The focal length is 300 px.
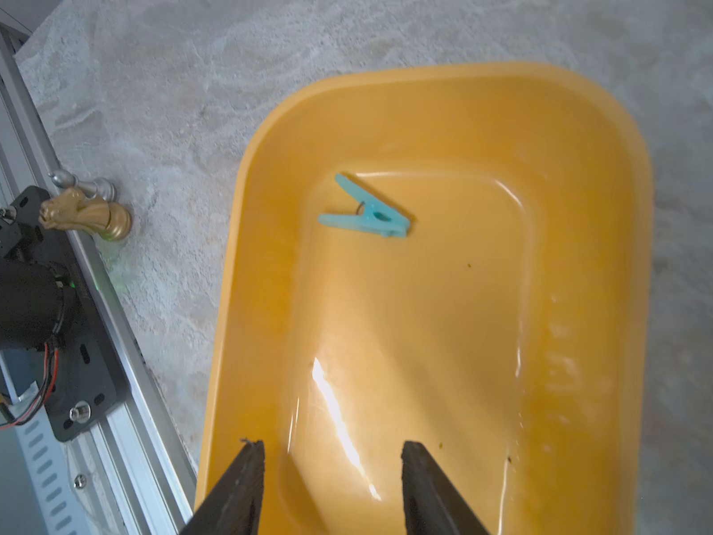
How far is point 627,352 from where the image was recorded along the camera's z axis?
110 mm

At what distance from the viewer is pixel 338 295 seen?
0.194 metres

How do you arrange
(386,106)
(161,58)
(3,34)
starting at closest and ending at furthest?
(386,106) < (161,58) < (3,34)

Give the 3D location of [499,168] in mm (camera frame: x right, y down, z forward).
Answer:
(80, -52, 182)

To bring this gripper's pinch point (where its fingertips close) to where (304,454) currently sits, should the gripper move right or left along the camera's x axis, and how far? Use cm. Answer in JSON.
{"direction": "left", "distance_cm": 2.6}

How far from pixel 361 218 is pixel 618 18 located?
0.587 feet

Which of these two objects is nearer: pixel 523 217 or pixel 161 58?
pixel 523 217

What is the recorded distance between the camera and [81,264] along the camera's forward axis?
0.788 ft

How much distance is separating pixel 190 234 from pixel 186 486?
6.82 inches

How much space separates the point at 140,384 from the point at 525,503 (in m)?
0.265

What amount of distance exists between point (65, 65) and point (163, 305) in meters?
0.257

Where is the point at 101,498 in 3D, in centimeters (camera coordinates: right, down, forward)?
(-19.7, 16.6, 20.7)

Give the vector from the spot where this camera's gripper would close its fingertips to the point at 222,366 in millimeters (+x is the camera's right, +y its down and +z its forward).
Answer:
(-59, -10, 49)

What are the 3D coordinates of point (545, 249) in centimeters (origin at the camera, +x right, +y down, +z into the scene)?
(10.1, -0.8, 17.3)

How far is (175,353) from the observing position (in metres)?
0.215

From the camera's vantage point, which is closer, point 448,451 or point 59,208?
point 448,451

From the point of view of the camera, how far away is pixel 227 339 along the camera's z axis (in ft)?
0.469

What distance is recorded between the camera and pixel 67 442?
218mm

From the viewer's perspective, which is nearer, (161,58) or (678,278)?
(678,278)

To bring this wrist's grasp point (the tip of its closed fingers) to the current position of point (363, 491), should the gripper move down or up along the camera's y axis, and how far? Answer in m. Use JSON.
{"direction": "down", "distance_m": 0.070}

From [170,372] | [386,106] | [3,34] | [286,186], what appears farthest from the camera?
[3,34]

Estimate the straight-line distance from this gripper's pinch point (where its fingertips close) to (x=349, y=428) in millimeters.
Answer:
97

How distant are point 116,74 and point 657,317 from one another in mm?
429

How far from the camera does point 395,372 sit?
0.594 feet

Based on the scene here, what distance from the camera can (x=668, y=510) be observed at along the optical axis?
15.3cm

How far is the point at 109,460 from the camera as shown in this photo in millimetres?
212

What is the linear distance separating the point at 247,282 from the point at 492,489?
0.169 metres
